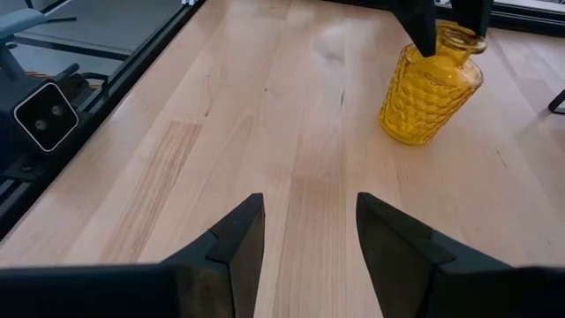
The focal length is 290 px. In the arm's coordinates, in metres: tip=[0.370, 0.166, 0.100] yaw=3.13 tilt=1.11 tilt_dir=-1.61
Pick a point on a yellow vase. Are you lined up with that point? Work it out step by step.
Yellow vase: at (436, 80)
Where the gripper would land if lowered vertically: (288, 299)
Gap right in the image ≈ 0.122 m
Gap up in the image ≈ 0.154 m
Image right, in the arm's axes = (cos(yaw), sin(yaw)) = (cos(3.13), sin(3.13)) = (-1.000, 0.012)
Image up, in the arm's axes = (-sin(yaw), cos(yaw)) = (-0.012, -1.000)
Move = gap right × image right + gap up × image up = 0.122 × (-1.000, 0.012) + 0.154 × (-0.012, -1.000) = (-0.124, -0.153) m
Target = tip + move = (0.370, 0.166) + (-0.124, -0.153) = (0.246, 0.013) m
Length of the move = √((-0.124)² + (-0.153)²) = 0.197 m
Lined up (within 0.02 m)? 0.197 ≥ 0.02, so no
